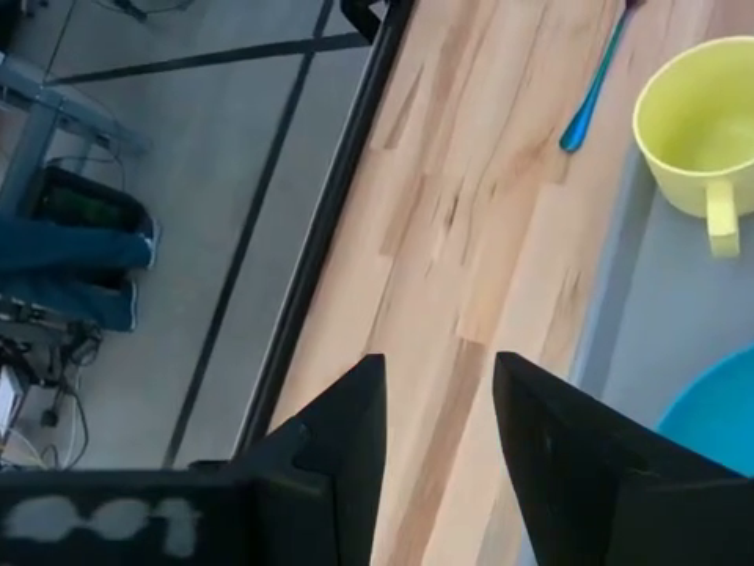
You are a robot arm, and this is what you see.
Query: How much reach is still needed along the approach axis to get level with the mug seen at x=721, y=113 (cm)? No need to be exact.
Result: Roughly 28 cm.
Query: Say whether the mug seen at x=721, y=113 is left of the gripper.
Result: no
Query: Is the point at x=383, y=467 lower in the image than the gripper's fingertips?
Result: Yes.
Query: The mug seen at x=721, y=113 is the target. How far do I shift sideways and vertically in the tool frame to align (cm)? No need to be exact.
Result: 21 cm to the right, then 5 cm up.
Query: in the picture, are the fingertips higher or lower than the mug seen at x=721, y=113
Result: Lower.
